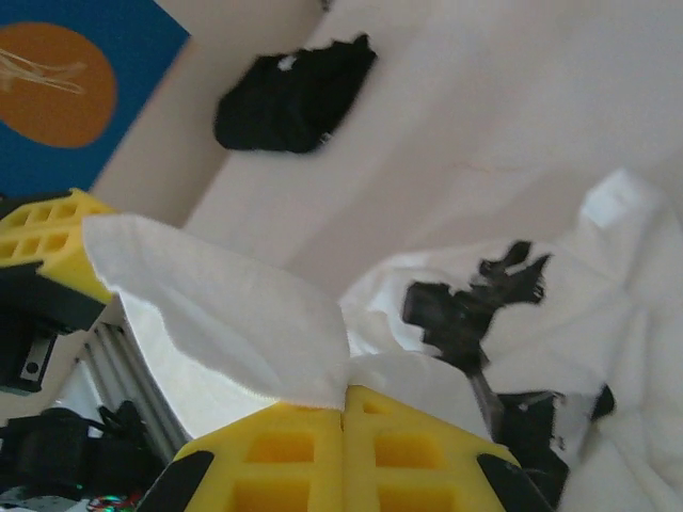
the spot at pixel (x=596, y=388) distance to camera ... 22.1 cm
3D dist the spot at pixel (x=453, y=28) to the spot at pixel (x=27, y=382) ... 53.0 cm
how much farther the spot at pixel (x=472, y=155) is than the spot at pixel (x=27, y=382) ... 19.1 cm
nearest to cam (the spot at pixel (x=295, y=406)|the spot at pixel (x=69, y=428)) ... the spot at pixel (x=295, y=406)
range to the spot at pixel (x=453, y=28) ... 49.6 cm
the spot at pixel (x=387, y=159) depth (from camera) ... 47.0 cm
